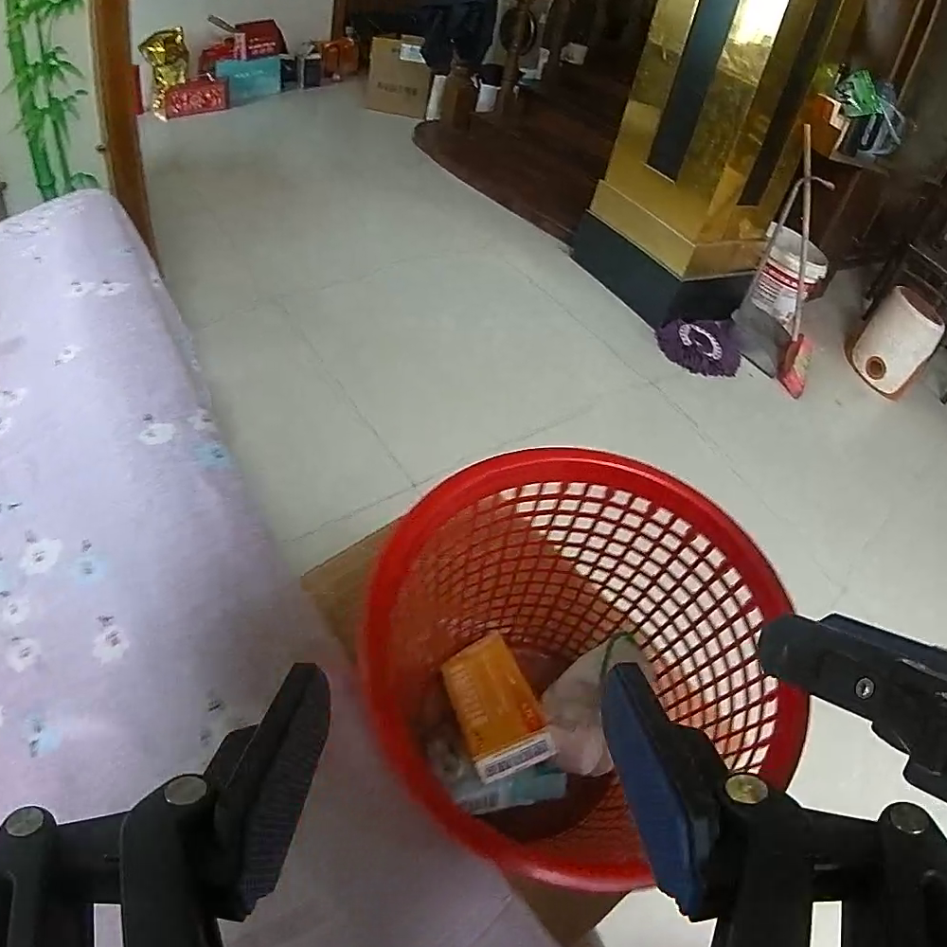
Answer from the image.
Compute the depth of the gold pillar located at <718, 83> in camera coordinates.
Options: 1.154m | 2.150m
1.154m

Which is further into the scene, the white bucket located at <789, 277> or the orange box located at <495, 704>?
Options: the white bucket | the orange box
the white bucket

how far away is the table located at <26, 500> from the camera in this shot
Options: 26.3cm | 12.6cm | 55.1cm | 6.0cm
26.3cm

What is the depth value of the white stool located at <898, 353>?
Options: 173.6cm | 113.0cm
173.6cm

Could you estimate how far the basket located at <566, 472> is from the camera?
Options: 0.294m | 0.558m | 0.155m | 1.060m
0.294m

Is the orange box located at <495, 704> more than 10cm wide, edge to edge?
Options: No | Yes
No

